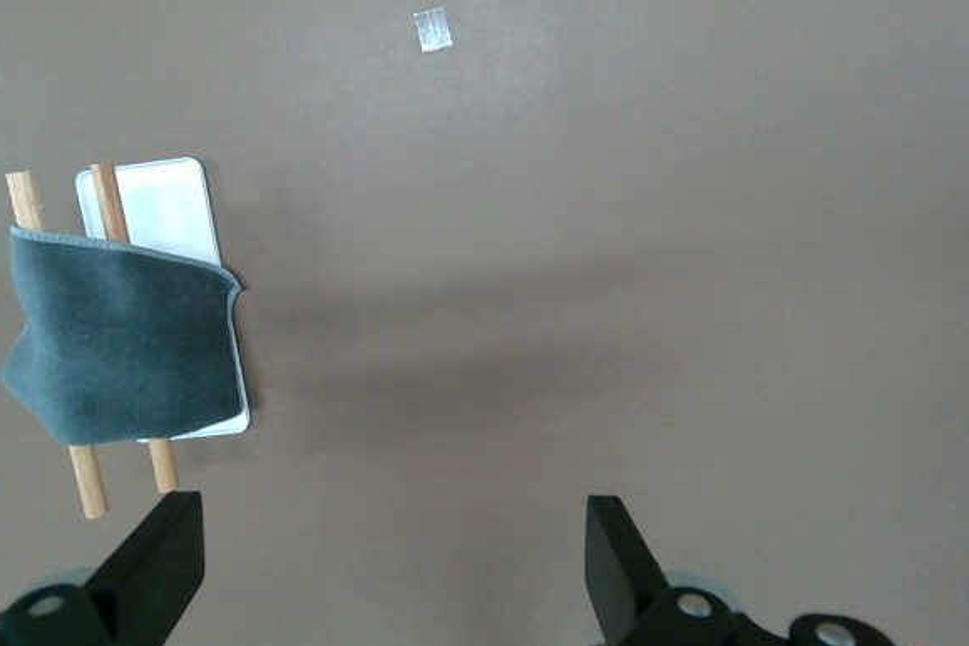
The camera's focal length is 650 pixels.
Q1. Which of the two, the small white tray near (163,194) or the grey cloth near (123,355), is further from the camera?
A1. small white tray

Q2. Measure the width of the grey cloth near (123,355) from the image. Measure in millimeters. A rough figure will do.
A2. 156

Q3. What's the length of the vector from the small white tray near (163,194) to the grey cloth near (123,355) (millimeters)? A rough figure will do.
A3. 153

